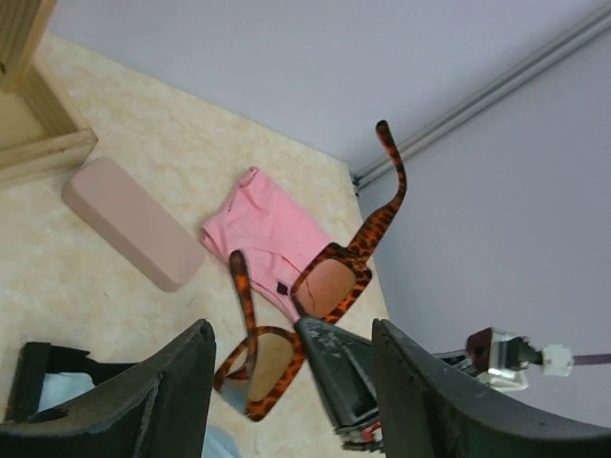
1. The pink cloth at x=258, y=221 to the pink case at x=105, y=196, how far? A rough figure will do.
0.23 meters
2. how big is the pink case at x=105, y=196 lengthwise
A rough figure will do.
0.16 meters
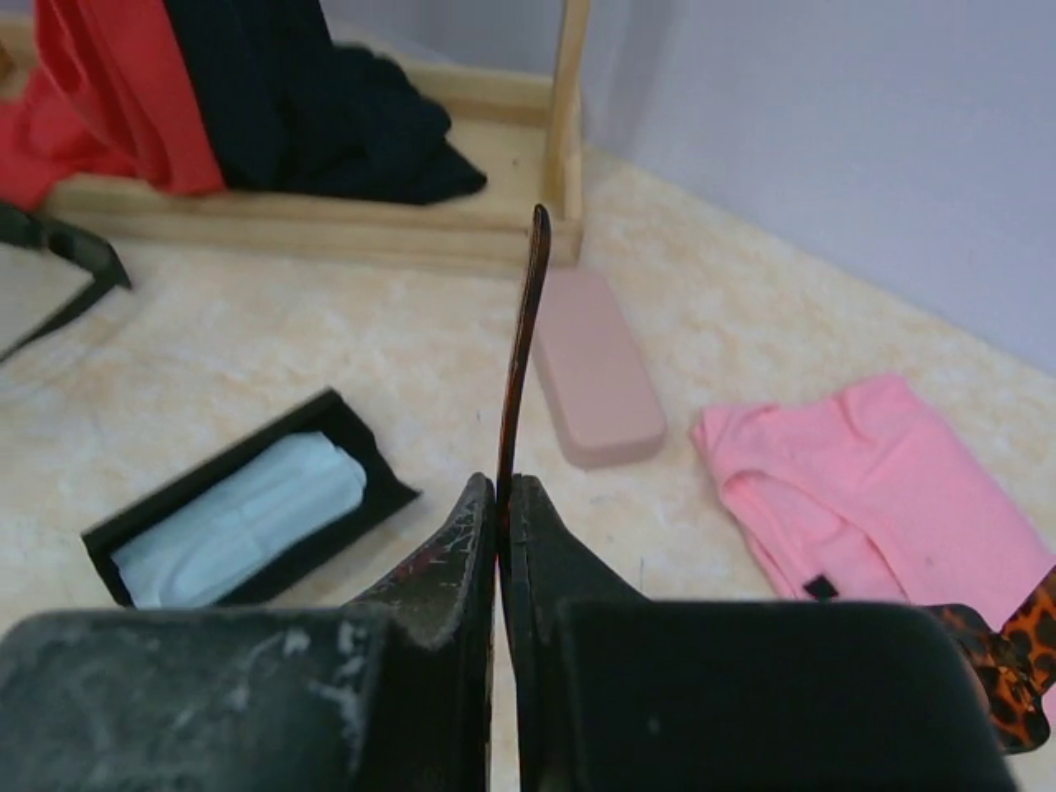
3. The black case at x=324, y=413 to the pink case at x=603, y=403, how far? A rough figure will do.
0.18 meters
